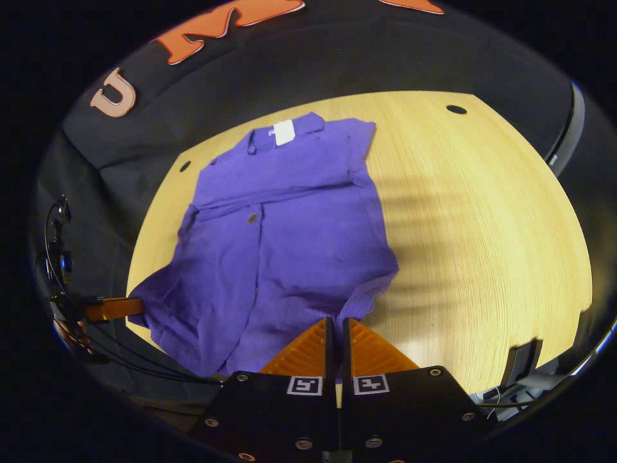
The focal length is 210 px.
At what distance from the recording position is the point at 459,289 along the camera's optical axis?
18.0 cm

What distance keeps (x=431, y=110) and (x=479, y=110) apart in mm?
159

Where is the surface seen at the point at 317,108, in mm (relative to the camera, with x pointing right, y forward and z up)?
(13, 476, 384)

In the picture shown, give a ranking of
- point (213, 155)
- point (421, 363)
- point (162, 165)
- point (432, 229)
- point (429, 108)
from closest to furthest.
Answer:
point (421, 363) < point (432, 229) < point (429, 108) < point (213, 155) < point (162, 165)

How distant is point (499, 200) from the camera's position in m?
0.20

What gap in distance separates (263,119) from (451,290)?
2.181 ft

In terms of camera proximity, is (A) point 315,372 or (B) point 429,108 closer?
(A) point 315,372

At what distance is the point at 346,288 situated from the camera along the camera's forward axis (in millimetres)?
223

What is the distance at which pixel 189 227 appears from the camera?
14.52 inches

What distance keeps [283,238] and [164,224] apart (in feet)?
1.33

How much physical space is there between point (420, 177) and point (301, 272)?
9.25 inches

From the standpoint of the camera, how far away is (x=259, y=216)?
0.31 m

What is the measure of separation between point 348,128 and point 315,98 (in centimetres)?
24.5

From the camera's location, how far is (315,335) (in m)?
0.12

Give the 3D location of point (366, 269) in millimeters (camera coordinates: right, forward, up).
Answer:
(67, 227, -49)

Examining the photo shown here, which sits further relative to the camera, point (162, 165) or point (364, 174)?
point (162, 165)

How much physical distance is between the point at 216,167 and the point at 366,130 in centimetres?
35.4

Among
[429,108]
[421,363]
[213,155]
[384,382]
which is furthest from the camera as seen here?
[213,155]

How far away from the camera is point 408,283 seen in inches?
8.18

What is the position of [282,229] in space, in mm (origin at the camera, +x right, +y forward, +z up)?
(-37, 292, 4)

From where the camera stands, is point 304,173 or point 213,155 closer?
point 304,173

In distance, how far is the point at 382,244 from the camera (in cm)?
23.5

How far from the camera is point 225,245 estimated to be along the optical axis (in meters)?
0.31
